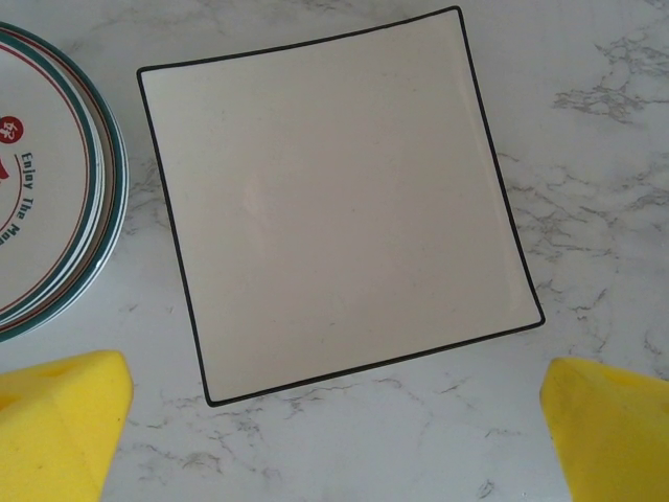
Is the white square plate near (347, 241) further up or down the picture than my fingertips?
up
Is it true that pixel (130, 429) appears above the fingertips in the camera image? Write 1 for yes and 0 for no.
0
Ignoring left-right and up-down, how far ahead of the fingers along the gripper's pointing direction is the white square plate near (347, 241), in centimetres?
approx. 17.5 centimetres
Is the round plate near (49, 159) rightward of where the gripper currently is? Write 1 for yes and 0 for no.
0
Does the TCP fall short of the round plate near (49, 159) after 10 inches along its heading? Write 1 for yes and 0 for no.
0
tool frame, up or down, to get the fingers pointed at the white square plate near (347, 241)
down
